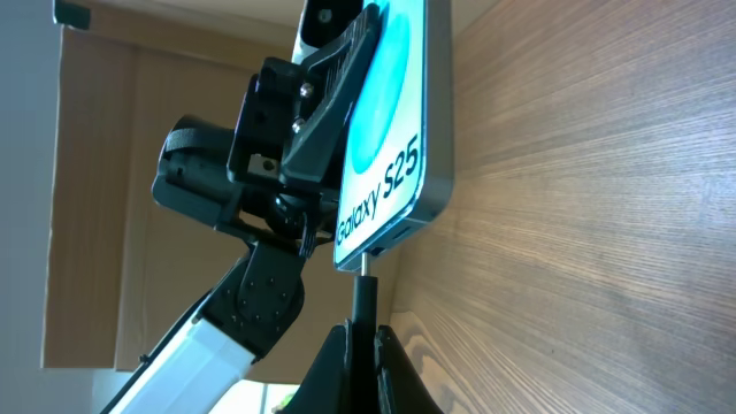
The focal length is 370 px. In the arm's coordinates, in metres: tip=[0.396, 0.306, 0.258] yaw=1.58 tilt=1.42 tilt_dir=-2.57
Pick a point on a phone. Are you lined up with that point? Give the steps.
Phone: pixel (385, 150)
Going straight down, the gripper lands: right of the picture
Error right in the picture ≈ 0.022 m, after correcting for the viewing angle (in raw pixels, the point is left of the landing spot)
Error up in the picture ≈ 0.046 m
Picture right, in the arm's axes = (cos(yaw), sin(yaw)) = (cos(1.58), sin(1.58)) = (-0.009, 1.000)
Picture up, in the arm's axes = (-sin(yaw), cos(yaw)) = (-1.000, -0.009)
Move = error right × picture right + error up × picture up = 0.022 × (-0.009, 1.000) + 0.046 × (-1.000, -0.009) = (-0.046, 0.022) m
Goal = tip + move = (0.396, 0.306) + (-0.046, 0.022) = (0.350, 0.328) m
Length of the move = √((-0.046)² + 0.022²) = 0.051 m
Lined up (within 0.02 m)? 0.051 ≥ 0.02, so no
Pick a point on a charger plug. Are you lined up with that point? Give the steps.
Charger plug: pixel (363, 294)
Going straight down, the gripper lands: right of the picture
Error right in the picture ≈ 0.008 m, after correcting for the viewing angle (in raw pixels, the point is left of the landing spot)
Error up in the picture ≈ 0.010 m
Picture right, in the arm's axes = (cos(yaw), sin(yaw)) = (cos(1.58), sin(1.58)) = (-0.009, 1.000)
Picture up, in the arm's axes = (-sin(yaw), cos(yaw)) = (-1.000, -0.009)
Move = error right × picture right + error up × picture up = 0.008 × (-0.009, 1.000) + 0.010 × (-1.000, -0.009) = (-0.010, 0.008) m
Goal = tip + move = (0.396, 0.306) + (-0.010, 0.008) = (0.386, 0.314) m
Length of the move = √((-0.010)² + 0.008²) = 0.013 m
Lined up (within 0.02 m)? 0.013 < 0.02, so yes
